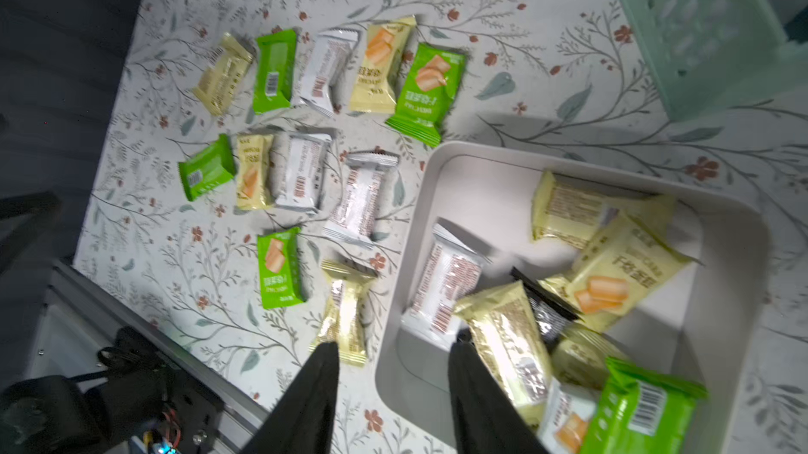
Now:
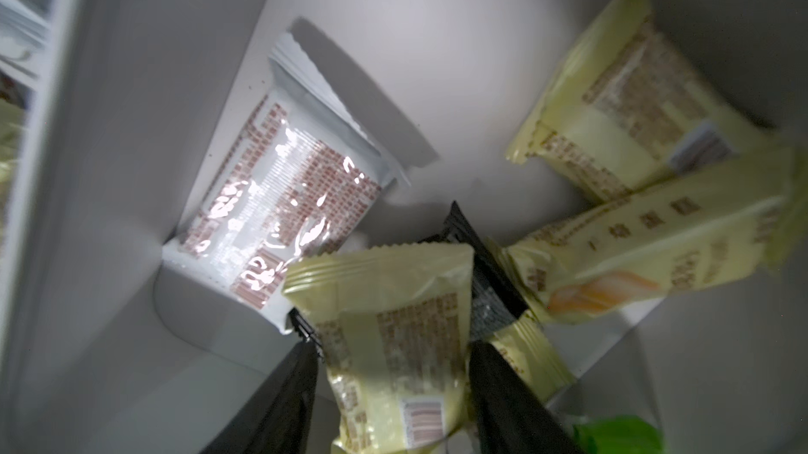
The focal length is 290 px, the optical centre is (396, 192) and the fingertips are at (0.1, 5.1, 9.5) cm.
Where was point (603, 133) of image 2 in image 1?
[560, 222]
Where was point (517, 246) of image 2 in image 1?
[548, 278]
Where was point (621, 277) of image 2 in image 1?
[597, 279]
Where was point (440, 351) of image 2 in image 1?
[522, 328]
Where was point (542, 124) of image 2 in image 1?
[535, 226]
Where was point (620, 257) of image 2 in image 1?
[589, 268]
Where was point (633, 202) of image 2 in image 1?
[590, 245]
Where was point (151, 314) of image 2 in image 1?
[396, 357]
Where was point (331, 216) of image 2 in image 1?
[464, 283]
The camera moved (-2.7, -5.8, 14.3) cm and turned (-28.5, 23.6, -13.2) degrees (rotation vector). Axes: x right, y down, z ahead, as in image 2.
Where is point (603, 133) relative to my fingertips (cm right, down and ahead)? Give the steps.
In image 1: (560, 222)
Lens distortion: small
Corrected for the turn = (560, 222) rotated by (28.5, -23.6, 13.2) degrees = (435, 98)
Shift in x = 435 - 603 = -168 px
Pixels from centre = 435 - 396 = 39 px
Depth = (focal length * move right - pixels from centre * move ahead) / shift = (290 * (-2.7) - 39 * 14.3) / (-168) = (-783 - 557.7) / (-168) = -1340.7 / (-168) = 8.0 cm
Right of the camera = (x - centre x) * depth / focal length = (603 - 396) * 8.0 / 290 = 5.7 cm
Down from the camera = (y - centre y) * depth / focal length = (133 - 192) * 8.0 / 290 = -1.6 cm
From the fingertips = (right, down, depth) - fingertips = (5.7, -1.6, 8.0) - (0.1, 5.1, 9.5) = (5.6, -6.7, -1.5) cm
Would the fingertips close on that exact spot? no
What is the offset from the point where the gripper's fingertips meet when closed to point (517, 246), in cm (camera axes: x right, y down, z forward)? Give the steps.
In image 1: (548, 278)
Lens distortion: small
Corrected for the turn = (548, 278) rotated by (28.5, -23.6, 13.2) degrees = (409, 144)
Shift in x = 409 - 517 = -108 px
Pixels from centre = 409 - 396 = 13 px
Depth = (focal length * move right - pixels from centre * move ahead) / shift = (290 * (-2.7) - 13 * 14.3) / (-108) = (-783 - 185.9) / (-108) = -968.9 / (-108) = 9.0 cm
Right of the camera = (x - centre x) * depth / focal length = (517 - 396) * 9.0 / 290 = 3.8 cm
Down from the camera = (y - centre y) * depth / focal length = (246 - 192) * 9.0 / 290 = 1.7 cm
From the fingertips = (right, down, depth) - fingertips = (3.8, 1.7, 9.0) - (0.1, 5.1, 9.5) = (3.7, -3.4, -0.5) cm
Would the fingertips close on that exact spot? no
